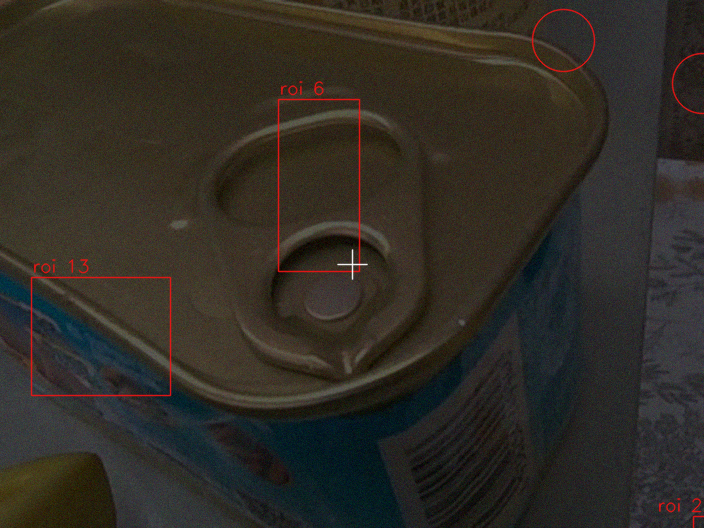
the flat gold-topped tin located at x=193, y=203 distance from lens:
7.6 cm
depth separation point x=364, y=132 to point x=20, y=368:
4.1 cm
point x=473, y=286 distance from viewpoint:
6.3 cm
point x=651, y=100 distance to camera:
15.0 cm
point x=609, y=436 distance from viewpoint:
10.4 cm
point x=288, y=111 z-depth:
8.5 cm
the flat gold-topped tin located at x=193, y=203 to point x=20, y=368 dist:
6.4 cm
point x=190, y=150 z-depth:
8.2 cm
